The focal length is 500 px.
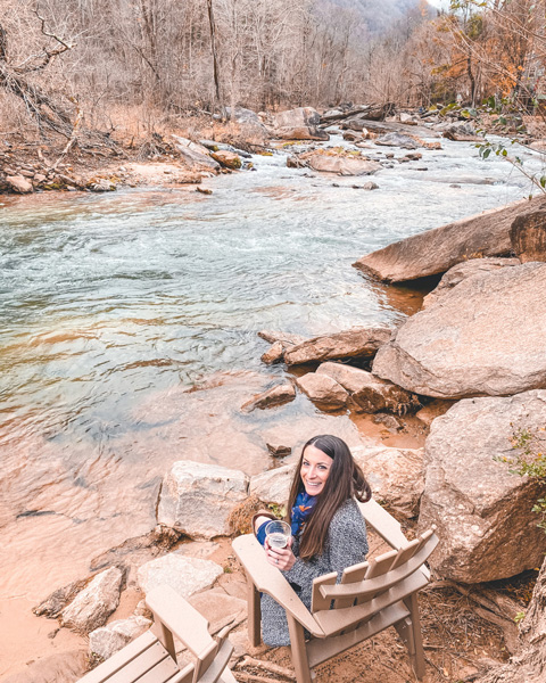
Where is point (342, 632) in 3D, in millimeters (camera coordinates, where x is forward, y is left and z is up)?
(2221, -314, -1303)

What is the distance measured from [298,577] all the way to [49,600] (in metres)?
1.81

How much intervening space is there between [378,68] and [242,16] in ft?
46.8

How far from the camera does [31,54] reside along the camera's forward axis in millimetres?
14836

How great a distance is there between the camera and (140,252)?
10625 millimetres

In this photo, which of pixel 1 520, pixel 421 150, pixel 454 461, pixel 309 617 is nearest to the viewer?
pixel 309 617

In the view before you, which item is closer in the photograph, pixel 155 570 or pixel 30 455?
pixel 155 570

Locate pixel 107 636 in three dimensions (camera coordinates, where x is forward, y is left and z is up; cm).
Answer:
(266, 89, -159)

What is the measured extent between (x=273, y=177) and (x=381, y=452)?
1595 cm

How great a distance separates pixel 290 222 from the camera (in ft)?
42.1

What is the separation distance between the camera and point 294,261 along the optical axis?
402 inches

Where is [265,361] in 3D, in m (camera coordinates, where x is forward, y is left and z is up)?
(6.52, 0.10, -0.26)

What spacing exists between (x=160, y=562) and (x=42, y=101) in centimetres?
1679

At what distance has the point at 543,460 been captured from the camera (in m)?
2.69

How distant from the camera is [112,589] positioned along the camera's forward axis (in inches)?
124

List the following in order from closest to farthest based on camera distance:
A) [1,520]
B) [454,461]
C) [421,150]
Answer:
1. [454,461]
2. [1,520]
3. [421,150]

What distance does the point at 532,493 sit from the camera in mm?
2703

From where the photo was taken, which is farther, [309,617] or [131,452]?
[131,452]

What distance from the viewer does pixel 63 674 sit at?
101 inches

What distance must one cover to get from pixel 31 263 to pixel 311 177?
11612mm

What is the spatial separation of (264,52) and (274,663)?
41.1 m

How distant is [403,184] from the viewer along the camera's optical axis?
17016 millimetres

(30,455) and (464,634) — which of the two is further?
(30,455)
